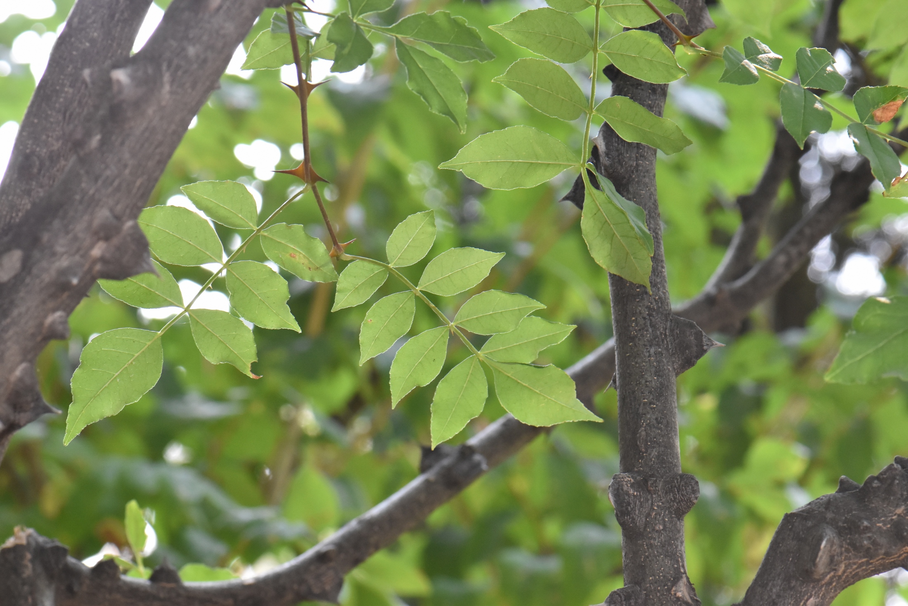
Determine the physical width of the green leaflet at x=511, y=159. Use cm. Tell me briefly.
In reality, the green leaflet at x=511, y=159 is 2.4 centimetres wide.
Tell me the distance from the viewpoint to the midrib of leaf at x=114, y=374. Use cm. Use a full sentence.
The distance between the lens and the midrib of leaf at x=114, y=374 is 40.7 centimetres.
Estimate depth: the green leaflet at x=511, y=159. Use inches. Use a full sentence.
The z-distance from the camera to the green leaflet at x=511, y=159 is 15.5 inches.
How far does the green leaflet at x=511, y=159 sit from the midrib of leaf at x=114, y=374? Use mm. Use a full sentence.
The green leaflet at x=511, y=159 lies at a distance from the midrib of leaf at x=114, y=374 of about 175 millimetres.
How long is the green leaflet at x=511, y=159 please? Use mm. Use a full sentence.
Physically, the green leaflet at x=511, y=159 is about 52 millimetres in length.
